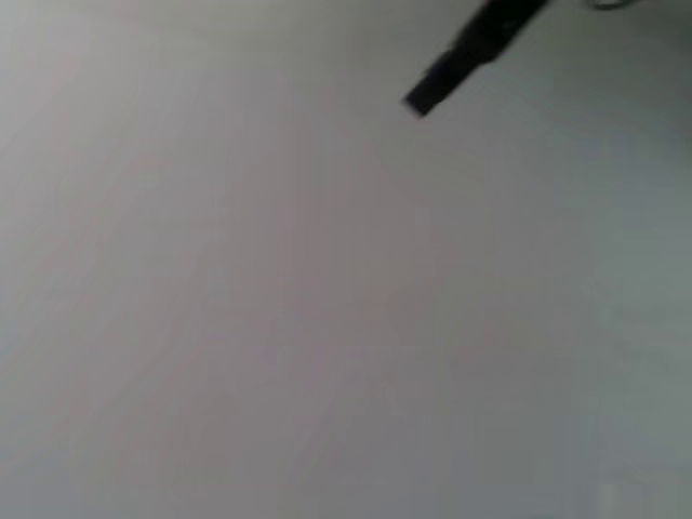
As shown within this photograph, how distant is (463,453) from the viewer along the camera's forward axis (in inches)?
18.94

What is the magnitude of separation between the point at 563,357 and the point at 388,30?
294mm

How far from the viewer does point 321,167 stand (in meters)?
0.506

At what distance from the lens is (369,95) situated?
0.519 m

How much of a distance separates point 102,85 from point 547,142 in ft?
1.147

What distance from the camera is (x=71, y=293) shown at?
452 millimetres

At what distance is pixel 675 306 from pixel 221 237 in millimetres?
366

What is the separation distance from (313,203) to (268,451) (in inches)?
7.21

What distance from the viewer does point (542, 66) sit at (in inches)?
21.75

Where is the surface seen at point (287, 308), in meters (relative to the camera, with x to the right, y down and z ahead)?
(-0.038, 0.034, 0.481)

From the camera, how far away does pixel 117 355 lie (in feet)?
1.473

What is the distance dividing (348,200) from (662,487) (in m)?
0.310

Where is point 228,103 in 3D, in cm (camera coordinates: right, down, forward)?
(-8.3, -12.0, 49.8)

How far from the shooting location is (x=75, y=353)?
17.49 inches

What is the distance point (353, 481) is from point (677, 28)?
0.470 meters

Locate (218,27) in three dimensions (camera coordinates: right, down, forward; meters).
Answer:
(-0.091, -0.179, 0.506)

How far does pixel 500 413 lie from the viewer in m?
0.502

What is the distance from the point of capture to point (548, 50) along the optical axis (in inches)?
21.85
